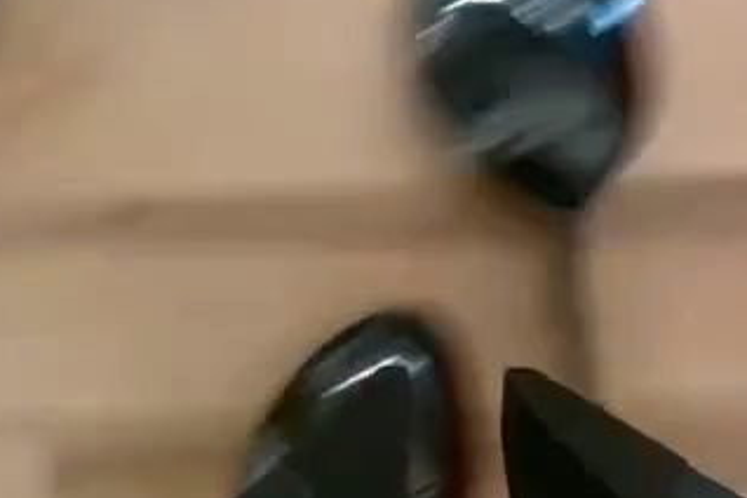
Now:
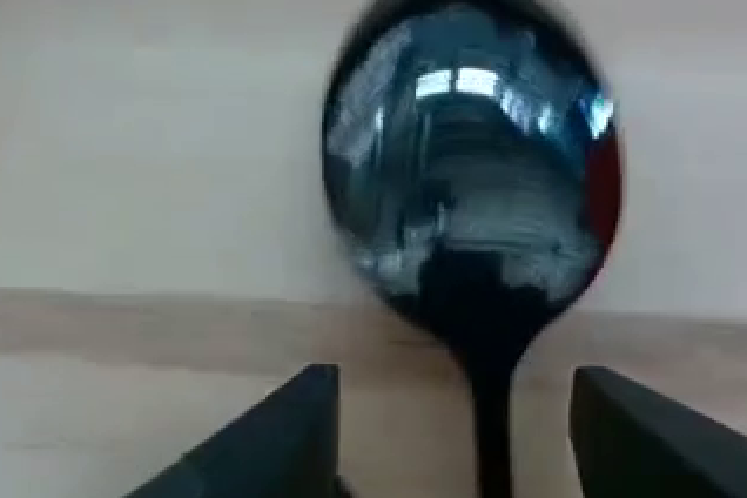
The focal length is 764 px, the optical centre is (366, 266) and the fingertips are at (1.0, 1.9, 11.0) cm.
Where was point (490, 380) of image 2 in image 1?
[554, 238]
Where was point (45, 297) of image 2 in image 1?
[184, 201]
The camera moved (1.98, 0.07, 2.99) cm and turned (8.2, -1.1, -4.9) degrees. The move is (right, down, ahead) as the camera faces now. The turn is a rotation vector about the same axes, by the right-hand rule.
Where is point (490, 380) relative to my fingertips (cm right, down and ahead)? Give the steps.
Match in image 1: (554, 238)
Lens distortion: small
Without the rotation = (554, 238) rotated by (-8.2, 1.1, 4.9) degrees = (568, 365)
Shift in x = 568 - 490 = 78 px
Pixels from centre = 568 - 366 = 202 px
Depth = (focal length * move right - pixels from centre * move ahead) / shift = (764 * 1.98 - 202 * 2.99) / 78 = (1512.72 - 603.98) / 78 = 908.74 / 78 = 11.7 cm
Right of the camera = (x - centre x) * depth / focal length = (490 - 366) * 11.7 / 764 = 1.9 cm
Down from the camera = (y - centre y) * depth / focal length = (380 - 266) * 11.7 / 764 = 1.7 cm
Offset = (right, down, depth) - fingertips = (1.9, 1.7, 11.7) - (1.0, 1.9, 11.0) = (0.9, -0.2, 0.7) cm
Between the fingers? maybe
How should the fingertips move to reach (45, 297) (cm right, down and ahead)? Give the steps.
Match in image 1: (184, 201)
Lens distortion: small
Without the rotation = (184, 201) rotated by (-8.2, 1.1, 4.9) degrees = (202, 296)
Shift in x = 202 - 45 = 157 px
Pixels from centre = 202 - 366 = -164 px
Depth = (focal length * move right - pixels from centre * move ahead) / shift = (764 * 1.98 - (-164) * 2.99) / 157 = (1512.72 - (-490.36)) / 157 = 2003.08 / 157 = 12.8 cm
Right of the camera = (x - centre x) * depth / focal length = (45 - 366) * 12.8 / 764 = -5.4 cm
Down from the camera = (y - centre y) * depth / focal length = (297 - 266) * 12.8 / 764 = 0.5 cm
Offset = (right, down, depth) - fingertips = (-5.4, 0.5, 12.8) - (1.0, 1.9, 11.0) = (-6.4, -1.4, 1.8) cm
Between the fingers? no
